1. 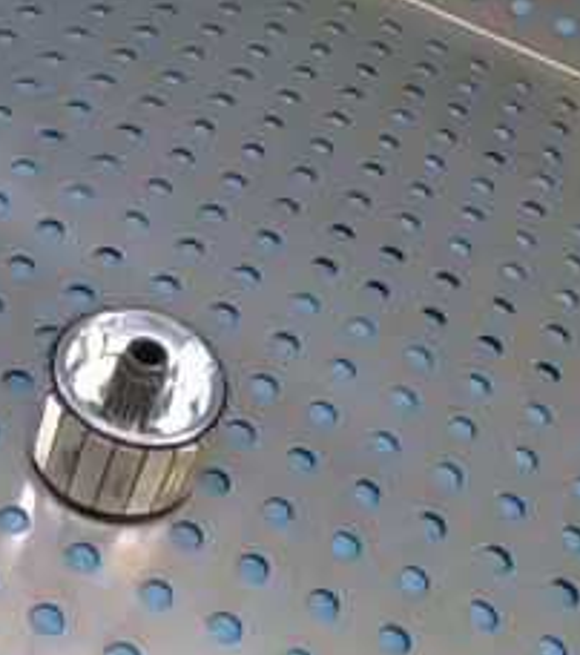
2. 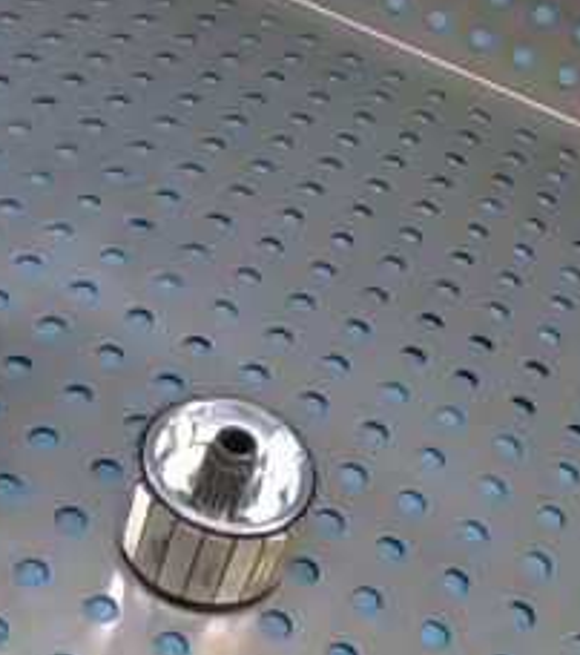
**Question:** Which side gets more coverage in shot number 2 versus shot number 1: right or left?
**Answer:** Left.

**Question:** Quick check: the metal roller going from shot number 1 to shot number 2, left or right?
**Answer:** Right.

